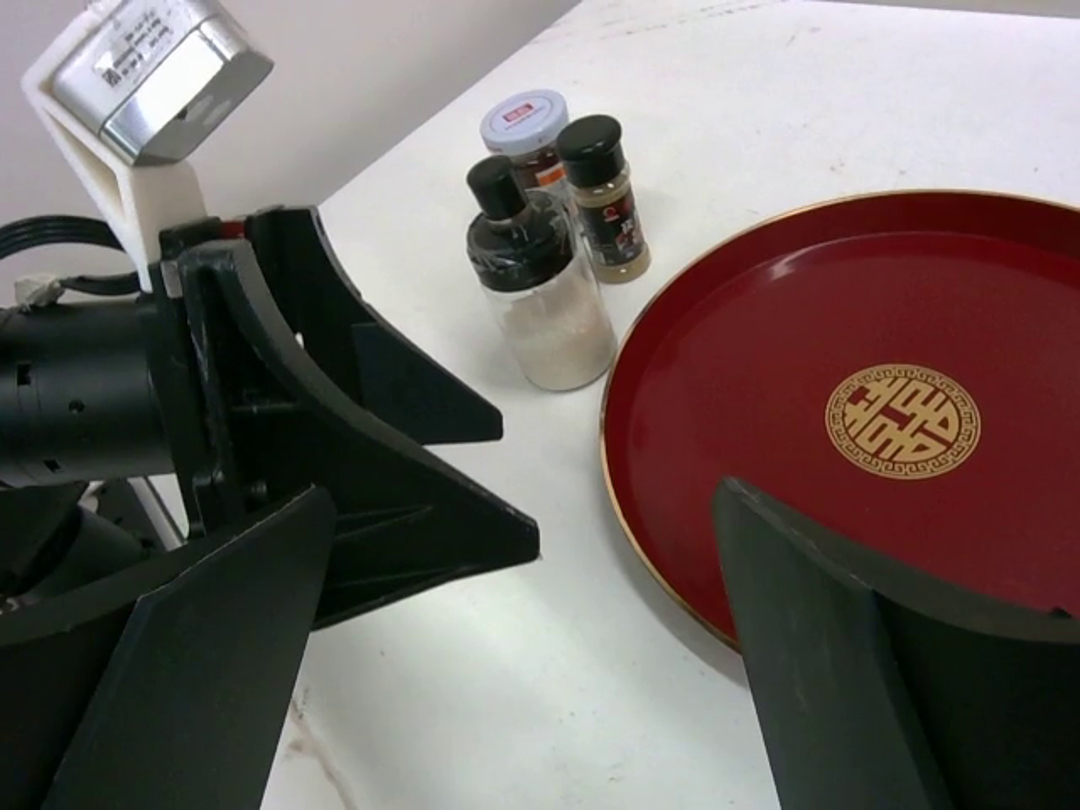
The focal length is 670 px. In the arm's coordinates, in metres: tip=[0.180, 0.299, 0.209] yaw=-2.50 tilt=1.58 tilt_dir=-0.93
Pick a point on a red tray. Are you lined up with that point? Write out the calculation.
Red tray: pixel (868, 358)
Going straight down, the gripper lands at: (667, 724)
Offset right in the picture ≈ 0.135 m
Offset up in the picture ≈ 0.172 m
Picture right, in the arm's axes = (cos(yaw), sin(yaw)) = (cos(-2.50), sin(-2.50)) = (-0.801, -0.598)
Picture up, in the arm's axes = (-sin(yaw), cos(yaw)) = (0.598, -0.801)
Move = offset right × picture right + offset up × picture up = 0.135 × (-0.801, -0.598) + 0.172 × (0.598, -0.801) = (-0.005, -0.219) m
Goal = tip + move = (0.180, 0.299) + (-0.005, -0.219) = (0.175, 0.080) m
Distance to move = √((-0.005)² + (-0.219)²) = 0.219 m
Lined up (within 0.02 m)? 0.219 ≥ 0.02, so no
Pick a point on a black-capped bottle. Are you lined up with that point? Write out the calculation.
Black-capped bottle: pixel (534, 274)
Going straight down, the gripper lands at: (667, 724)
Offset right in the picture ≈ -0.026 m
Offset up in the picture ≈ 0.197 m
Picture right, in the arm's axes = (cos(yaw), sin(yaw)) = (cos(-2.50), sin(-2.50)) = (-0.801, -0.598)
Picture up, in the arm's axes = (-sin(yaw), cos(yaw)) = (0.598, -0.801)
Move = offset right × picture right + offset up × picture up = -0.026 × (-0.801, -0.598) + 0.197 × (0.598, -0.801) = (0.139, -0.142) m
Goal = tip + move = (0.180, 0.299) + (0.139, -0.142) = (0.319, 0.157) m
Distance to move = √(0.139² + (-0.142)²) = 0.199 m
Lined up (within 0.02 m)? 0.199 ≥ 0.02, so no
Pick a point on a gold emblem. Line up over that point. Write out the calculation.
Gold emblem: pixel (898, 421)
Going straight down, the gripper lands at: (667, 724)
Offset right in the picture ≈ 0.136 m
Offset up in the picture ≈ 0.129 m
Picture right, in the arm's axes = (cos(yaw), sin(yaw)) = (cos(-2.50), sin(-2.50)) = (-0.801, -0.598)
Picture up, in the arm's axes = (-sin(yaw), cos(yaw)) = (0.598, -0.801)
Move = offset right × picture right + offset up × picture up = 0.136 × (-0.801, -0.598) + 0.129 × (0.598, -0.801) = (-0.032, -0.185) m
Goal = tip + move = (0.180, 0.299) + (-0.032, -0.185) = (0.148, 0.114) m
Distance to move = √((-0.032)² + (-0.185)²) = 0.188 m
Lined up before moving (within 0.02 m)? 0.188 ≥ 0.02, so no
